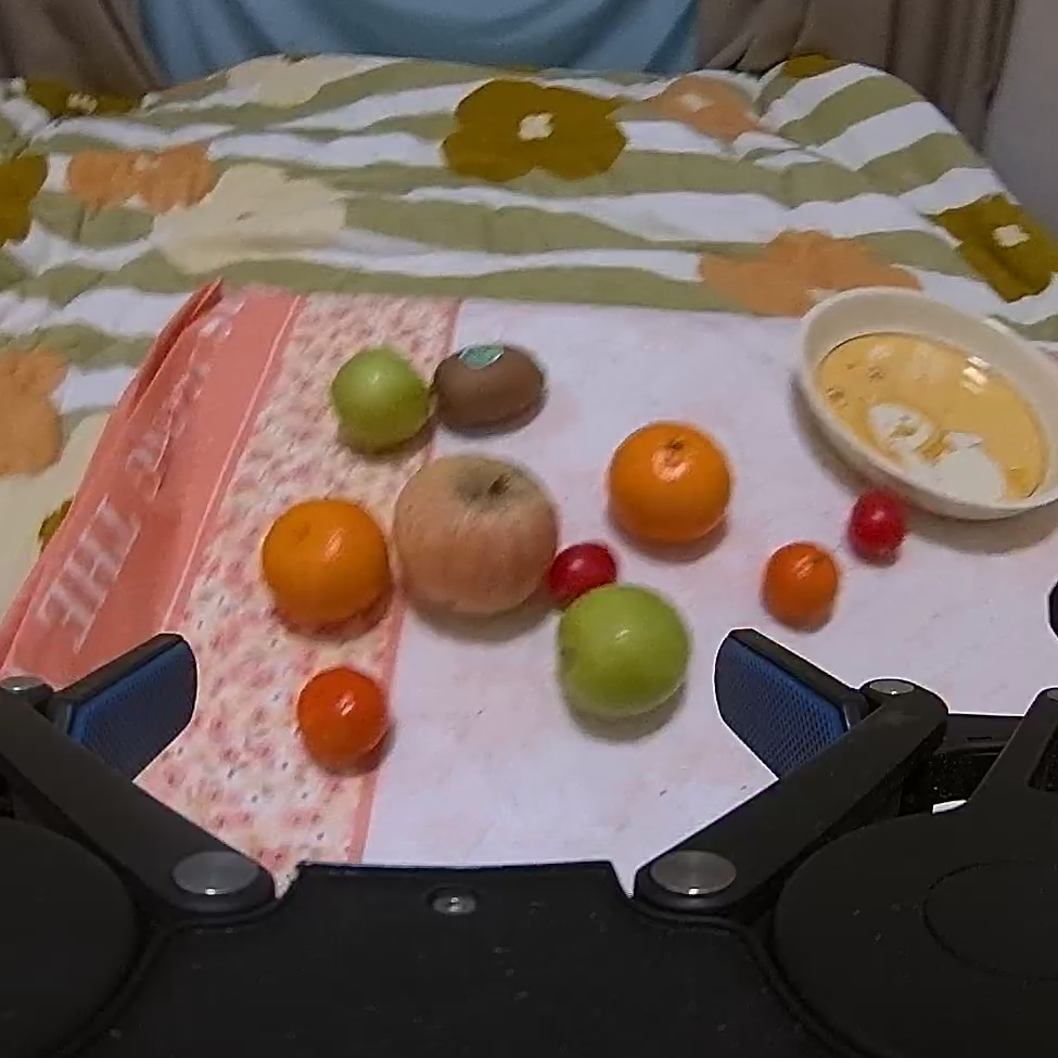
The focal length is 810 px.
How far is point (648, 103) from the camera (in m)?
1.194
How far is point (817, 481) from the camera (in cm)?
41.3
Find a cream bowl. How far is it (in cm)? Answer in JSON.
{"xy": [839, 333], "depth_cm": 48.0}
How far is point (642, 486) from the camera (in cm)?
36.7
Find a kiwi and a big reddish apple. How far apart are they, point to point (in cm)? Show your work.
Kiwi: at (488, 387), depth ≈ 43.3 cm
Big reddish apple: at (475, 534), depth ≈ 32.5 cm
Difference across the image ≈ 6.9 cm
Depth difference = 43.3 − 32.5 = 10.8 cm
Total distance = √(difference across the image² + depth difference²) = √(6.9² + 10.8²) = 12.8 cm
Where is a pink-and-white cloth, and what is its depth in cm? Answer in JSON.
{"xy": [958, 626], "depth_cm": 33.9}
